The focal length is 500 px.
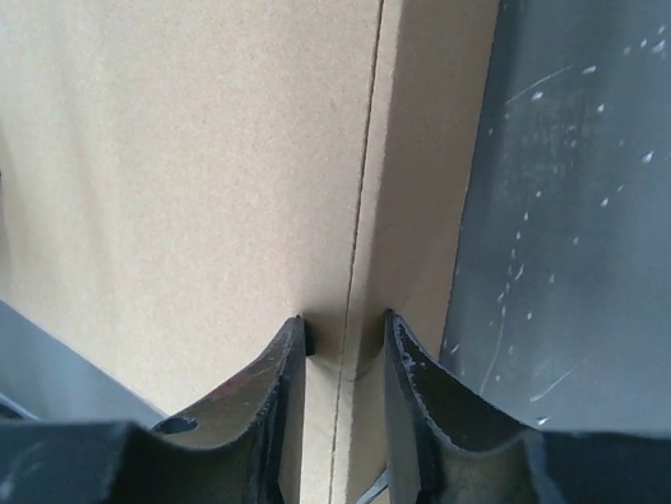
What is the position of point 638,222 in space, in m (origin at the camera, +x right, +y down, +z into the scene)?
(0.088, -0.009, 0.141)

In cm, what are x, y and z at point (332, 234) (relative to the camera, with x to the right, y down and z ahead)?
(-0.1, -0.5, 13.0)

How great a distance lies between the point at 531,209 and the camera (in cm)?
15.9

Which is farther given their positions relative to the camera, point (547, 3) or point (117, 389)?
point (117, 389)

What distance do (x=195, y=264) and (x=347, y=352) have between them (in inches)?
2.52

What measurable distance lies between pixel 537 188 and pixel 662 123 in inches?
1.50

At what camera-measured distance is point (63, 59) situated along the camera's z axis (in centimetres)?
18.8

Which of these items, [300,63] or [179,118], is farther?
[179,118]

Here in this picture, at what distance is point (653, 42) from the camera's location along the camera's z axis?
12.8 centimetres

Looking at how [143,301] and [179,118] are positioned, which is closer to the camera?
[179,118]

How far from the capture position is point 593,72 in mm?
138

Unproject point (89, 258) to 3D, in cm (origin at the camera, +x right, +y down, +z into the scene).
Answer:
(-10.5, 0.3, 21.8)

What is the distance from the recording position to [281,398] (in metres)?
0.09

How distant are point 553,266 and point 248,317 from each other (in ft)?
0.33

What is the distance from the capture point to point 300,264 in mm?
140

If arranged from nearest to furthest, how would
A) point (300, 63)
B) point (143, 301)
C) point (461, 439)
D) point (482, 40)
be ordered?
point (461, 439) → point (300, 63) → point (482, 40) → point (143, 301)

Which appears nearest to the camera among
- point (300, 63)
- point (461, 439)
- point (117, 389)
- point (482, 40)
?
point (461, 439)

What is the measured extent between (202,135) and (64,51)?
0.08 m

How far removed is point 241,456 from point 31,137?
0.21 metres

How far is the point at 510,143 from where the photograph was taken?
0.16 metres

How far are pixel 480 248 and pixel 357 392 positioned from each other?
6.7 cm

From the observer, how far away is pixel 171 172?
16.5 cm

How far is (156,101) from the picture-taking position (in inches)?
6.30
